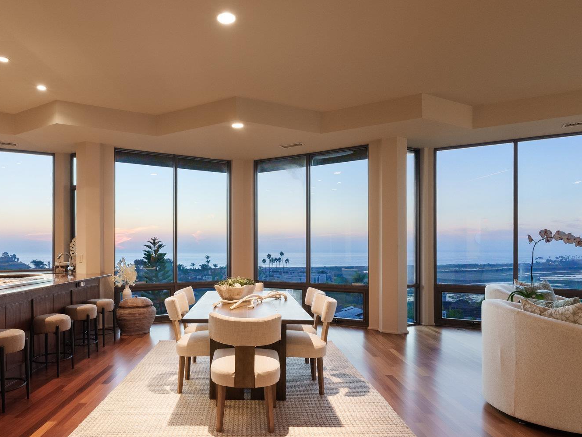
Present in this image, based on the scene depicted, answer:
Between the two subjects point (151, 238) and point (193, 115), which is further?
point (151, 238)

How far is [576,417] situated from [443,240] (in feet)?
13.9

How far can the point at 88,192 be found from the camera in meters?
5.79

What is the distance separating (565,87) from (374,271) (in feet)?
10.9

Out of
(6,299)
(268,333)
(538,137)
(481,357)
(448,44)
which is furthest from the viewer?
(538,137)

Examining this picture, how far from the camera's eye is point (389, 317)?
6.20 m

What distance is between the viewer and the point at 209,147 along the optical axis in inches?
254

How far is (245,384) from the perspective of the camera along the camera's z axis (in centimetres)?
261

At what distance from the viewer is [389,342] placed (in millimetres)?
5582

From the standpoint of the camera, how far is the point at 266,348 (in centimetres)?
336

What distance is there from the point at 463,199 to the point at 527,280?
1.54m

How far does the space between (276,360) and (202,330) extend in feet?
3.72

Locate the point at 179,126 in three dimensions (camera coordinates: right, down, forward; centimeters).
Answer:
(-163, -132, 557)

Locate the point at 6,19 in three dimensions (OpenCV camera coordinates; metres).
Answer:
(-2.42, -1.69, 3.16)

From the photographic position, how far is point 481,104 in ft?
19.4

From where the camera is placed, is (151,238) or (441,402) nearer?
(441,402)

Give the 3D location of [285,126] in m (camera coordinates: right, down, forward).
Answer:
(-0.11, -1.26, 5.57)

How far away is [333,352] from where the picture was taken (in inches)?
193

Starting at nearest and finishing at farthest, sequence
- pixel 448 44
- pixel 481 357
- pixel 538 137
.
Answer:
pixel 448 44, pixel 481 357, pixel 538 137

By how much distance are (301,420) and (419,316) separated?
4441mm

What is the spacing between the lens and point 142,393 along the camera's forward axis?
129 inches

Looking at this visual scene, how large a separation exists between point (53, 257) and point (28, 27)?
4.19 meters

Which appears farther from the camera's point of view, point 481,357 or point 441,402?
point 481,357
